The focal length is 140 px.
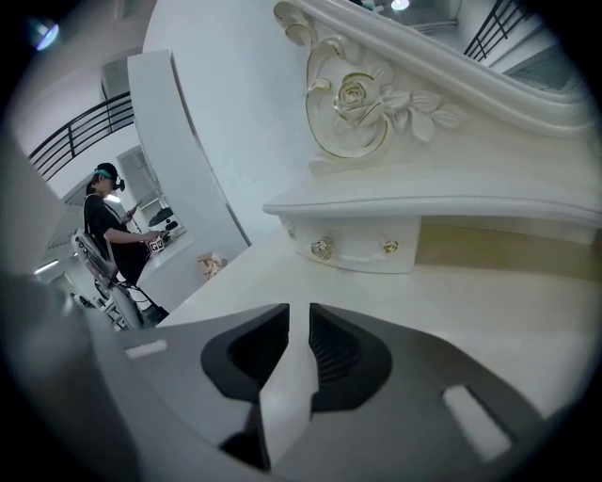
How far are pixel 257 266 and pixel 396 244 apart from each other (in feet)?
0.753

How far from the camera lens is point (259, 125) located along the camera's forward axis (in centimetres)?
32.3

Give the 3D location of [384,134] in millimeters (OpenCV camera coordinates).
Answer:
(116, -148, 159)

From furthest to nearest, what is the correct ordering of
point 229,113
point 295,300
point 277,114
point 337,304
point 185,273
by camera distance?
point 185,273 → point 229,113 → point 277,114 → point 295,300 → point 337,304

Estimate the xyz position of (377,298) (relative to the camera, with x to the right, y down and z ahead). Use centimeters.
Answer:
(8.1, 6.6, 13.5)

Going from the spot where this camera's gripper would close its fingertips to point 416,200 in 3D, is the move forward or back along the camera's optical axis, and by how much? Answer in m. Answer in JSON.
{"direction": "back", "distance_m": 0.024}

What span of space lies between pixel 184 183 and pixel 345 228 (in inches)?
31.84

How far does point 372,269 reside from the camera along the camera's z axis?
15.8cm

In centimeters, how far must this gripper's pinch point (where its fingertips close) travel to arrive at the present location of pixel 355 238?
9.1

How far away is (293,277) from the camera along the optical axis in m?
0.209

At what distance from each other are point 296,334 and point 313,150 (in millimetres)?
334

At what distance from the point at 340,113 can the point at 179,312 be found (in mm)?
451

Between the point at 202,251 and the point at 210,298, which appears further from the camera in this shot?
the point at 202,251

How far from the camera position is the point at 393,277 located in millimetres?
147

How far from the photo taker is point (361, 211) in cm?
10.6

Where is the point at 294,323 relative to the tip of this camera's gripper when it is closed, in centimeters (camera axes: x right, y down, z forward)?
(-0.2, 4.4, 4.0)

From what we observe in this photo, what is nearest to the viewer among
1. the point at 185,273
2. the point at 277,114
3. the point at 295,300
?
the point at 295,300

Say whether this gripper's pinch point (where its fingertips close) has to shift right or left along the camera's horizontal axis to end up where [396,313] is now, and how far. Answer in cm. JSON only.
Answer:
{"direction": "right", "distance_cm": 9.9}

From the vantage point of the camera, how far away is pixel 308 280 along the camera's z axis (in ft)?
0.637

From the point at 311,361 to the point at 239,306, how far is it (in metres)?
0.134

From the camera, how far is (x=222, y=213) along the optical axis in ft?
2.408

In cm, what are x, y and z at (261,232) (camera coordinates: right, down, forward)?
(-20.0, -2.4, 68.6)

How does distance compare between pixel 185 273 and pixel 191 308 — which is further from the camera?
pixel 185 273

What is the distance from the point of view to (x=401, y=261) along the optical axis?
13.5cm

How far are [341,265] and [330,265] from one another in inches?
0.86

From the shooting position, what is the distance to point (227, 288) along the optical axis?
0.233 metres

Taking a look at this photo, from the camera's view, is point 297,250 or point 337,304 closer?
point 337,304
